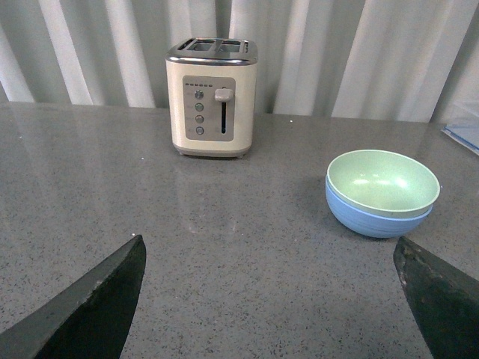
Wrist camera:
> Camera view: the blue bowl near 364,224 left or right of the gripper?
right
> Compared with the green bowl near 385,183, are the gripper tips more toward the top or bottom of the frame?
bottom
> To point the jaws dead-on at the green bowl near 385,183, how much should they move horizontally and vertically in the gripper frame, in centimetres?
right: 20.5 cm / down: 14.8 cm
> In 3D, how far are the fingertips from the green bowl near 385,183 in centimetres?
39.3 cm
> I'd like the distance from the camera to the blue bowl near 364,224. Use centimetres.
35.3 cm
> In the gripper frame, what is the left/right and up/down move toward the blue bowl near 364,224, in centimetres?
right: 14.0 cm / down: 14.8 cm
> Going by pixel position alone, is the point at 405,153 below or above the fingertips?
above
